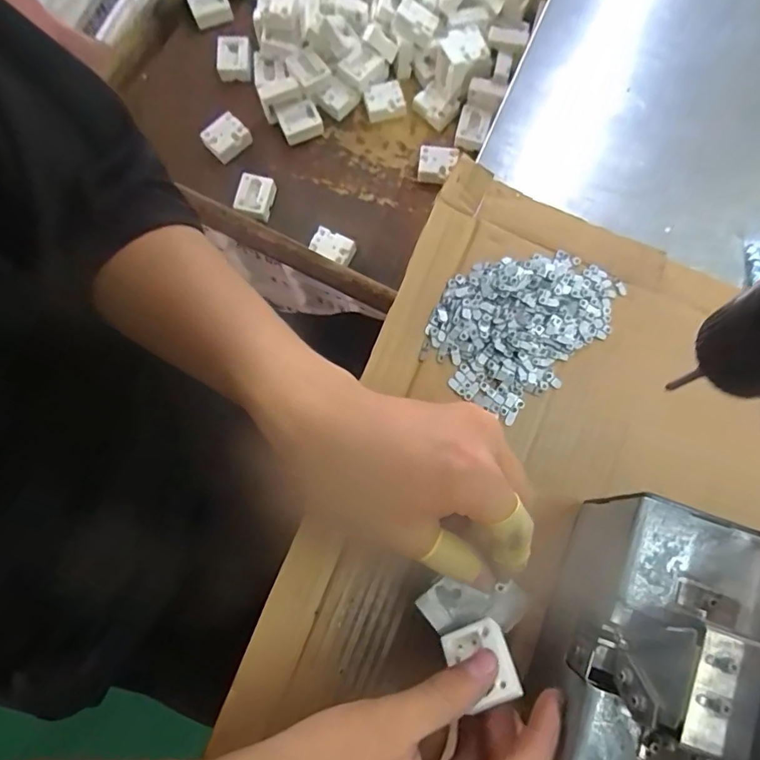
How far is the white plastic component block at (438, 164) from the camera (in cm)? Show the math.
Edges: (417, 161), (458, 161)
Actual size ≈ 3.8 cm
Size in the image = 458 - 417 = 41 px
Focal length ≈ 490 px
Distance = focal length × actual size / size in the image = 490 × 3.8 / 41 = 45.4 cm
